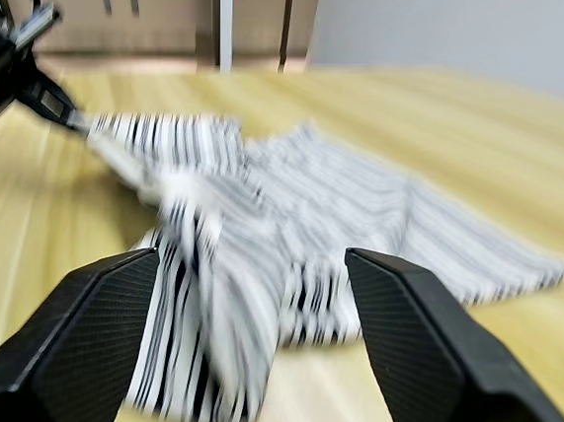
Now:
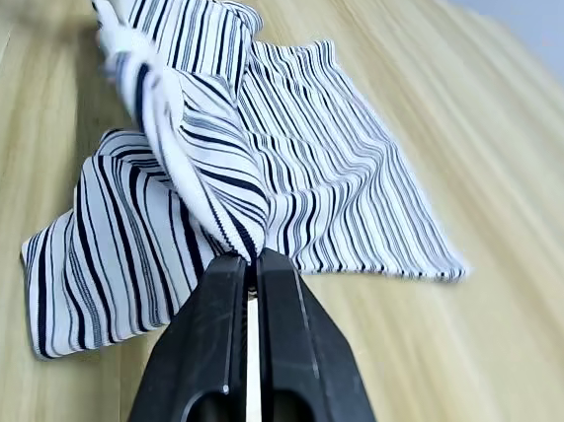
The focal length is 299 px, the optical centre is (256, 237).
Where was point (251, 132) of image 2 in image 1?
[273, 206]
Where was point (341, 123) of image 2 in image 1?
[349, 175]
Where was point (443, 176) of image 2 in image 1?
[476, 187]
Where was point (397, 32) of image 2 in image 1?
[358, 100]
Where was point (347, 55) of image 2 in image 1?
[326, 128]
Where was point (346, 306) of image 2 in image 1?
hidden
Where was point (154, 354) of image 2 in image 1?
on the gripper
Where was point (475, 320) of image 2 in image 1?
out of view
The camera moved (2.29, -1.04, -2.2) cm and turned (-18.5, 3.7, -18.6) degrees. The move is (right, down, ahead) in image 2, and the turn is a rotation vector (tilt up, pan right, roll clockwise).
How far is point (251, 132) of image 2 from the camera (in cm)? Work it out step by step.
Match in image 1: (273, 206)
Lens distortion: small
Corrected for the turn = (273, 206) rotated by (18.5, -3.7, 18.6) degrees = (281, 108)
Parallax in x = 281 - 251 = 30 px
Pixels from centre = 281 - 256 = 25 px
Depth = (focal length * move right - pixels from centre * move ahead) / parallax = (299 * 2.29 - 25 * (-2.2)) / 30 = (684.71 - (-55)) / 30 = 739.71 / 30 = 24.7 cm
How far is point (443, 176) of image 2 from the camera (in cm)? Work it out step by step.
Match in image 1: (476, 187)
Lens distortion: small
Corrected for the turn = (476, 187) rotated by (18.5, -3.7, 18.6) degrees = (482, 161)
Parallax in x = 482 - 443 = 39 px
Pixels from centre = 482 - 256 = 226 px
Depth = (focal length * move right - pixels from centre * move ahead) / parallax = (299 * 2.29 - 226 * (-2.2)) / 39 = (684.71 - (-497.2)) / 39 = 1181.91 / 39 = 30.3 cm
